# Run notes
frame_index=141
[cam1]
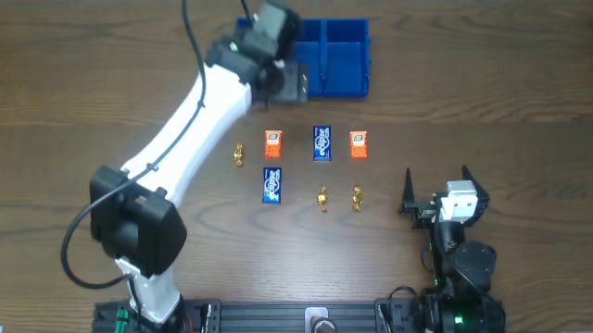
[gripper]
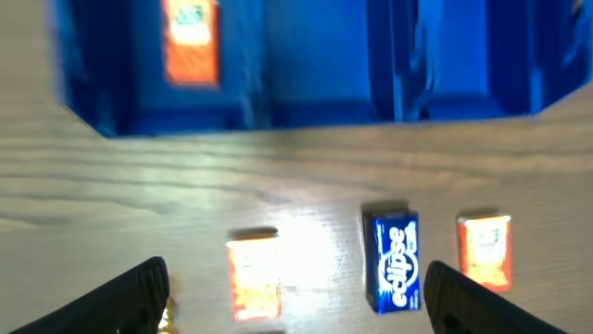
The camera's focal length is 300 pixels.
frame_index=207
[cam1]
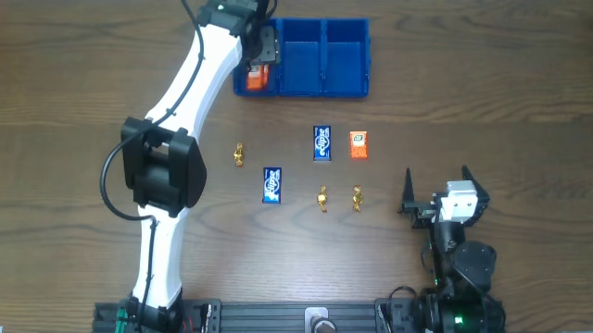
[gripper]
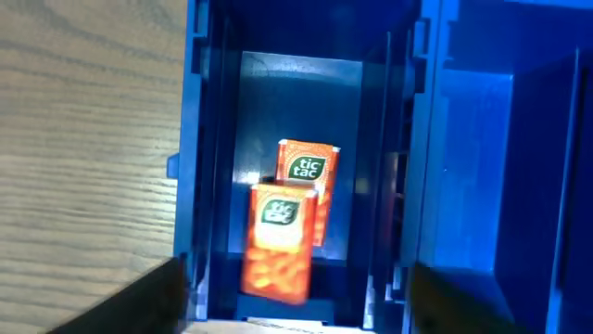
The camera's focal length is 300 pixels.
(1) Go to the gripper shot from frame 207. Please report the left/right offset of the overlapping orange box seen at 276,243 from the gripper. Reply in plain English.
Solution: The side offset from the fingertips to the overlapping orange box seen at 276,243 works out to 0.010 metres to the left.
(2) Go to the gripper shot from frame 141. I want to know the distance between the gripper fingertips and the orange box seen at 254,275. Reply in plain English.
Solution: From the end effector fingertips to the orange box seen at 254,275 it is 0.156 metres.
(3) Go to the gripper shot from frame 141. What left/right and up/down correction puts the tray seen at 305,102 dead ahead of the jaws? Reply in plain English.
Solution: Before approaching the tray seen at 305,102, the arm must first move 0.002 metres to the right and 0.015 metres up.
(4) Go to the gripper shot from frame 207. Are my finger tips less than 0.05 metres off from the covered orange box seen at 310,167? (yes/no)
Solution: No.
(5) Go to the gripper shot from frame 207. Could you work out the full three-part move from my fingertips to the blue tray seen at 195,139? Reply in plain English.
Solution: The arm brings its fingertips to the blue tray seen at 195,139 by translating the gripper 0.036 metres to the left, 0.036 metres up and 0.029 metres forward.
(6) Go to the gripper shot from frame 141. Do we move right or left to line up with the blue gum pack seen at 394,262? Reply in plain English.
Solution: Relative to my fingers, the blue gum pack seen at 394,262 is on my right.
